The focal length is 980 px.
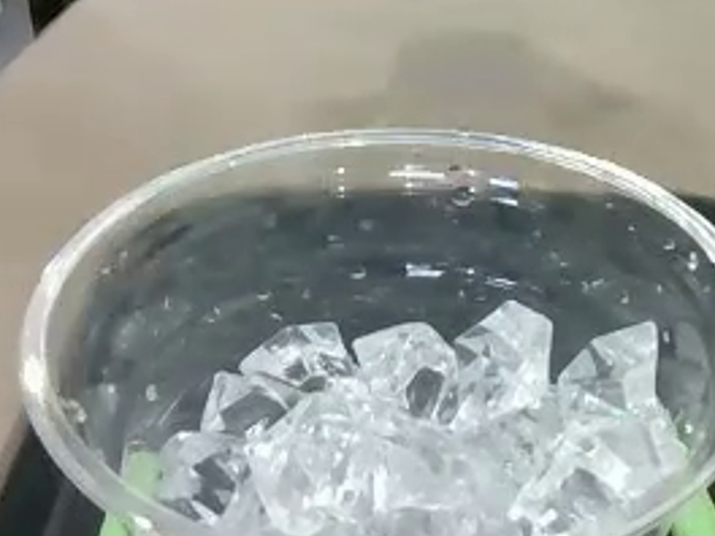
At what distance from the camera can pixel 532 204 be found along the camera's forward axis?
17.3cm

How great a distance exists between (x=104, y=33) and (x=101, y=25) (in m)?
0.017

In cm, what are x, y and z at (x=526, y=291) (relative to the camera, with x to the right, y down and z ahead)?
(3.1, 0.4, 17.5)

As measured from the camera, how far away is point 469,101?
49.0cm

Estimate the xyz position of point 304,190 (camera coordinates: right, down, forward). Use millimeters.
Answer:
(-10, -14, 178)

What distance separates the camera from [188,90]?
1.649 feet

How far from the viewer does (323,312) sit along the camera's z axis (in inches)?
7.17

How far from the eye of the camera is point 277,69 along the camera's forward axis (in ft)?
1.735

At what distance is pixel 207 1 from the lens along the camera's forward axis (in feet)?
2.117

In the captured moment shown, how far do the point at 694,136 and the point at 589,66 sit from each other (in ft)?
0.329

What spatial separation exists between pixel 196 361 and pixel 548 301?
0.208ft

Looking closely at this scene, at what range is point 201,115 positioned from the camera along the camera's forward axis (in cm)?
47.6

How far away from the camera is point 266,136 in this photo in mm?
456

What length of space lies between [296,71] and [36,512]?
0.335 metres

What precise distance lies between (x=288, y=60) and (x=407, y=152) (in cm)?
37.7

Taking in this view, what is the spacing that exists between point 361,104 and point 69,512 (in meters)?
0.291

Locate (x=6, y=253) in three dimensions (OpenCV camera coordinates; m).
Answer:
(-0.137, -0.004, 0.366)

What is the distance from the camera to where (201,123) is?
467 mm

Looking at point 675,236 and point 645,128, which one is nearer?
point 675,236
